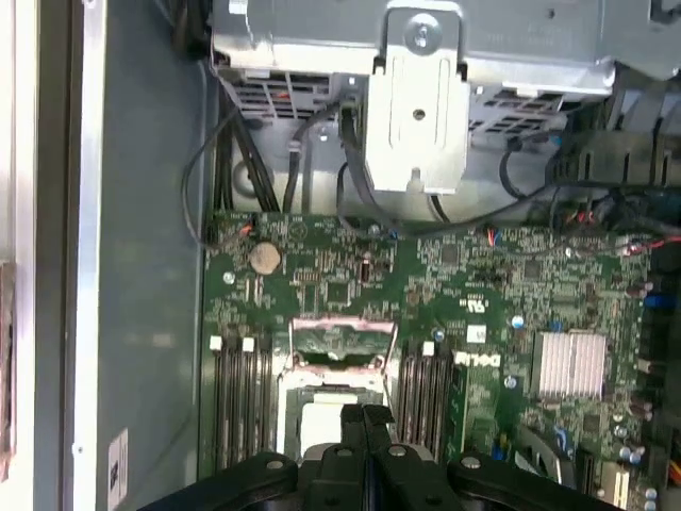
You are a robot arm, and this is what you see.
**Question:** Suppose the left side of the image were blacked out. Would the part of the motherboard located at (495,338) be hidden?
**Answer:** no

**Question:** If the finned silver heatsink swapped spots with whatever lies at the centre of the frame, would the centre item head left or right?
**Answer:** right

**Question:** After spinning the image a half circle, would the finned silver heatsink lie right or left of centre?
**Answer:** left

